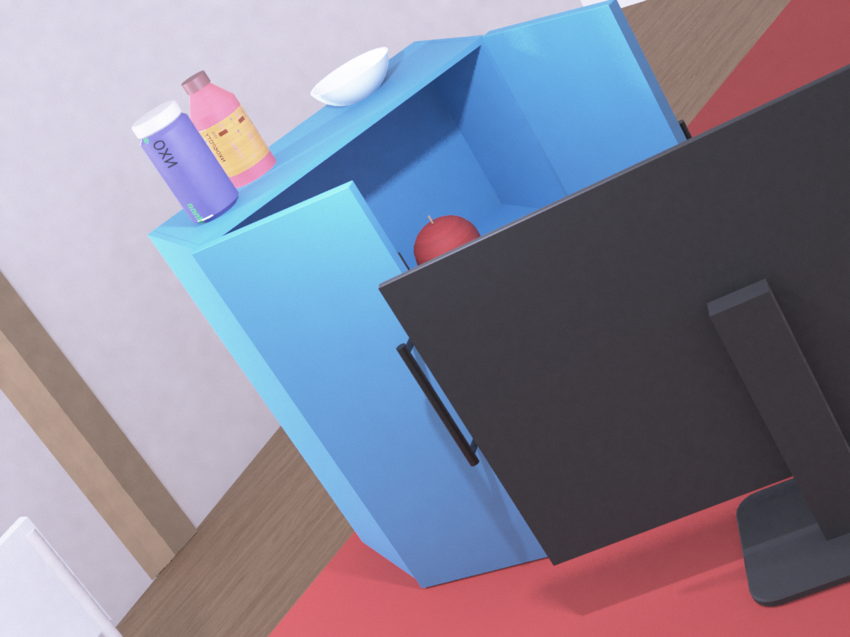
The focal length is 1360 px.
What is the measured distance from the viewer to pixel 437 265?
121.4cm

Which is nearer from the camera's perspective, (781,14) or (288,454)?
(781,14)

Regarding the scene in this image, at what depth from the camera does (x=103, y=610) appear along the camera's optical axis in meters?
2.821

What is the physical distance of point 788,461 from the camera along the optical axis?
1246 mm

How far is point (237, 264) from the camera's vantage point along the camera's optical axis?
4.578 ft

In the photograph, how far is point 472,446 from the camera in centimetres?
142.3

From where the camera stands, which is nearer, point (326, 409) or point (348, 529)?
point (326, 409)

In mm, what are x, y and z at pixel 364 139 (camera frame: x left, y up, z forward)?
(75, 222, 1673)

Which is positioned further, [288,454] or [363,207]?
[288,454]

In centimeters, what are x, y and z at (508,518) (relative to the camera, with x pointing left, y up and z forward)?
(-9.2, -22.0, 149.2)

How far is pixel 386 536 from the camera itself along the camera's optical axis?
1590mm

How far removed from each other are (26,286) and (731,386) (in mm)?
3110

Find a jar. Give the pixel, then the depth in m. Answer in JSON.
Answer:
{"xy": [185, 163], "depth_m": 1.437}

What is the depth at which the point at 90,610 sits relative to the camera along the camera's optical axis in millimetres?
2787

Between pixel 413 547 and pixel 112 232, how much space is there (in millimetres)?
2909

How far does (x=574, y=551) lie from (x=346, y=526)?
8.298 ft

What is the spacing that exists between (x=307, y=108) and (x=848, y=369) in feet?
12.863

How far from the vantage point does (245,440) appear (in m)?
4.521
